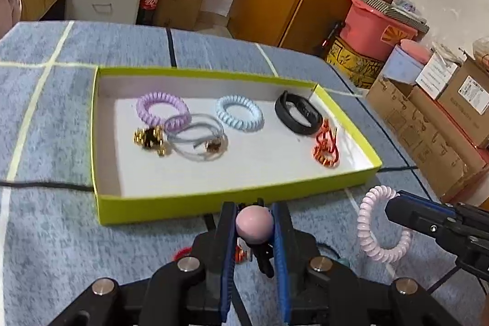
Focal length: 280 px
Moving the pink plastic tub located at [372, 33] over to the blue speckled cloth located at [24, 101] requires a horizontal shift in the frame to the left.
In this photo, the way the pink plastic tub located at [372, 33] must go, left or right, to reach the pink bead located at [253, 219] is left.
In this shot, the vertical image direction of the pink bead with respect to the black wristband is down.
